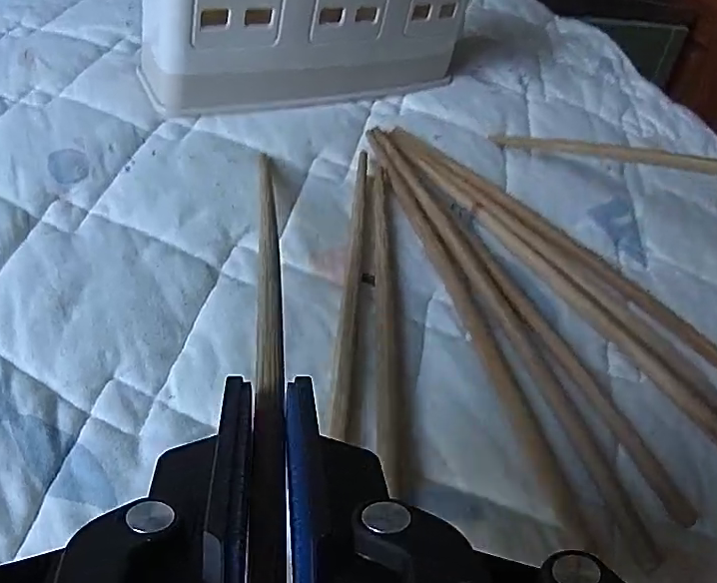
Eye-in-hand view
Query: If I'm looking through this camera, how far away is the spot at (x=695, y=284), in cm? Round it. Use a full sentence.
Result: The estimated depth of the spot at (x=695, y=284) from the camera is 30 cm.
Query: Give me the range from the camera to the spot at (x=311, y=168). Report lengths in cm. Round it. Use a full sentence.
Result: The camera sees the spot at (x=311, y=168) at a depth of 29 cm.
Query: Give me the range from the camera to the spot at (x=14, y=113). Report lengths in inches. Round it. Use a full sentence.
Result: From the lens, the spot at (x=14, y=113) is about 11 in away.
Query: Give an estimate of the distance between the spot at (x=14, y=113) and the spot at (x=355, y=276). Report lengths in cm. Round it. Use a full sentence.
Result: The actual distance between the spot at (x=14, y=113) and the spot at (x=355, y=276) is close to 20 cm.
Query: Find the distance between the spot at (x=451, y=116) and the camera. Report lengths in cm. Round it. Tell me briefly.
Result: The depth of the spot at (x=451, y=116) is 35 cm.
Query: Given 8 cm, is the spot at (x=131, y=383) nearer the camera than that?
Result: No
